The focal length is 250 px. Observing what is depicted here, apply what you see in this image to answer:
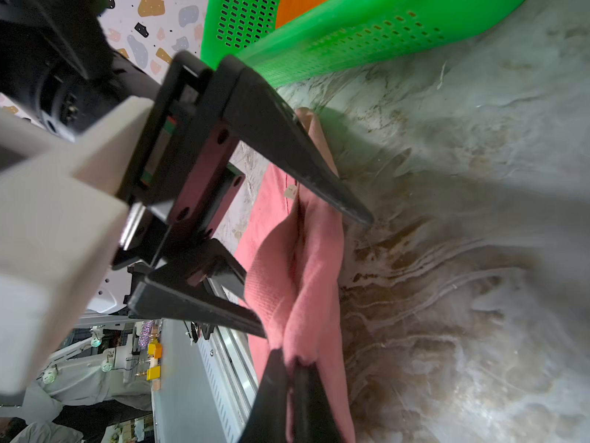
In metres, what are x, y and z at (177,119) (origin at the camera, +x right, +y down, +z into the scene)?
(-0.046, -0.037, 0.096)

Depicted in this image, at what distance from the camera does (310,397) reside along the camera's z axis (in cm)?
6.9

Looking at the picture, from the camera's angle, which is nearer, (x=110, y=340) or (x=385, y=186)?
(x=385, y=186)

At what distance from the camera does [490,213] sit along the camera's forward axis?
139 millimetres

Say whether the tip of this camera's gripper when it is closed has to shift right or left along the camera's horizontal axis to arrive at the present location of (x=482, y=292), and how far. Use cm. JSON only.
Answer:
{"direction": "right", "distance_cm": 10.4}

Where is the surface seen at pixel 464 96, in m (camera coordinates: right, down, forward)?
(0.106, -0.073, 0.156)

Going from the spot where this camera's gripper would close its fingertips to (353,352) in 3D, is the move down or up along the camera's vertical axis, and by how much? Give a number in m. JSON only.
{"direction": "down", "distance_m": 0.049}

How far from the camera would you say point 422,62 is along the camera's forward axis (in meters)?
0.180

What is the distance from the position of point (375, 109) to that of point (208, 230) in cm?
16.4

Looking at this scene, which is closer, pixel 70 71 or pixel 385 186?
pixel 70 71

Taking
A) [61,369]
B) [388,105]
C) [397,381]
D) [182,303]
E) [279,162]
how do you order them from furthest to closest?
[61,369] > [388,105] > [397,381] > [182,303] > [279,162]

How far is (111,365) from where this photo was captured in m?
1.182

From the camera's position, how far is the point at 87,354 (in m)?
1.176

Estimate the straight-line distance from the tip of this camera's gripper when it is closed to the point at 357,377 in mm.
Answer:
129

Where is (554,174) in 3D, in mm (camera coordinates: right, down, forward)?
(125, -21, 120)

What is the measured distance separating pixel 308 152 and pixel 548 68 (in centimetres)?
13.4

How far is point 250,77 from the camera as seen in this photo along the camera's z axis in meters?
0.088

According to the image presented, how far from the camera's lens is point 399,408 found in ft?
0.547

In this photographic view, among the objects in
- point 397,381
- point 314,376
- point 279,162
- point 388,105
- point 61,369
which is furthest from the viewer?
point 61,369

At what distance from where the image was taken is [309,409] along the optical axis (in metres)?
0.064

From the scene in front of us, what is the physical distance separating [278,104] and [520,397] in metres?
0.169

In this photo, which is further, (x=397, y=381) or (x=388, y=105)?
(x=388, y=105)

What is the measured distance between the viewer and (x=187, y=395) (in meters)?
0.524

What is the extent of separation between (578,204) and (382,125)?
125 millimetres

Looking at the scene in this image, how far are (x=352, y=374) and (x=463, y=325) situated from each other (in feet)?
0.315

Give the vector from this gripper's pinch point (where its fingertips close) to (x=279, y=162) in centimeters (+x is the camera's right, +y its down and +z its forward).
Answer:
(-0.6, -7.2, 0.5)

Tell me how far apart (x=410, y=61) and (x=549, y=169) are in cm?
11.8
